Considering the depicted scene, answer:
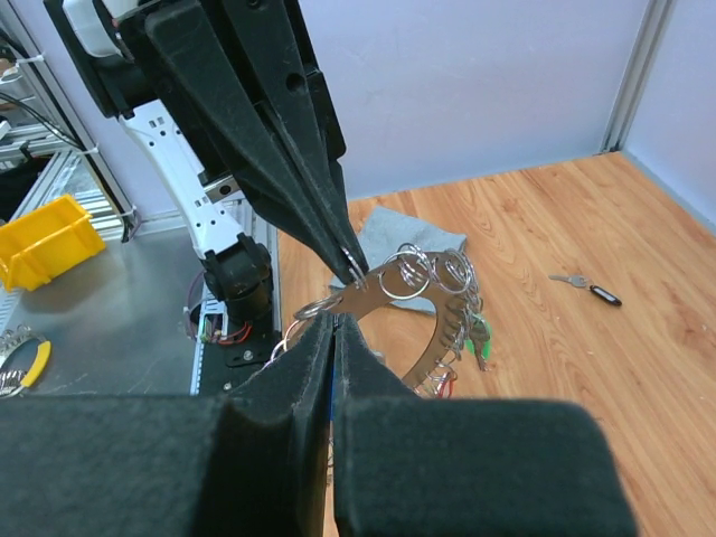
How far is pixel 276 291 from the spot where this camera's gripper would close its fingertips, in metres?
0.579

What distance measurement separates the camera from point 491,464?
0.030 metres

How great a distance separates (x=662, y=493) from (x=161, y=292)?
741 millimetres

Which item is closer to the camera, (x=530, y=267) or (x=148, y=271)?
(x=530, y=267)

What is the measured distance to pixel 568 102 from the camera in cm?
85.6

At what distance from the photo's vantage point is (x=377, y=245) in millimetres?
732

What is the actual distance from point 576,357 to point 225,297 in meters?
0.476

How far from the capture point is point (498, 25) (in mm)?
737

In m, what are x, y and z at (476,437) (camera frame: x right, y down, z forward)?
(0.009, 0.013, 0.032)

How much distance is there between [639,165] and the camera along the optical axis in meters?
0.851

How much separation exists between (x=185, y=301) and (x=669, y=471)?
27.24 inches

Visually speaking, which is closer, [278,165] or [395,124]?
[278,165]

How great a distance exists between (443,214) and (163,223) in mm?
555

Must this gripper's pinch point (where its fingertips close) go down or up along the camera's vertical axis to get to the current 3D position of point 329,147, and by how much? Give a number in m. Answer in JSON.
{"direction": "up", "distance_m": 0.082}

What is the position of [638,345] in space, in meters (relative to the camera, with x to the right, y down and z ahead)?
(0.379, 0.106, 0.576)

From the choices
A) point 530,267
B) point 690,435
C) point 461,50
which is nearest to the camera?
point 690,435

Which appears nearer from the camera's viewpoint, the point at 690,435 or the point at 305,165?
the point at 305,165

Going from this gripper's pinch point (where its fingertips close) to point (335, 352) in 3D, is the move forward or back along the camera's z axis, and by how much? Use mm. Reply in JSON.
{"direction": "back", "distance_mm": 39}

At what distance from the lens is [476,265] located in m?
0.709

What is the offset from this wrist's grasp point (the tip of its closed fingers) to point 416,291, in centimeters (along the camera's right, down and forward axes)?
(3.4, -0.8, 4.8)

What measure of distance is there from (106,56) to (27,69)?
1.003 feet

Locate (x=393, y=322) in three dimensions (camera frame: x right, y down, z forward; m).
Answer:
(0.053, 0.079, 0.604)

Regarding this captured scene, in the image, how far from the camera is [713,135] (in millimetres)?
700

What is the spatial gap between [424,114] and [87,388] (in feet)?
2.383

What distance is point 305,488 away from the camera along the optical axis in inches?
2.39

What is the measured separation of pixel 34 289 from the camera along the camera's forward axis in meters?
0.777

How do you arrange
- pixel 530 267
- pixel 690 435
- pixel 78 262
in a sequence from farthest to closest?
pixel 78 262 > pixel 530 267 > pixel 690 435
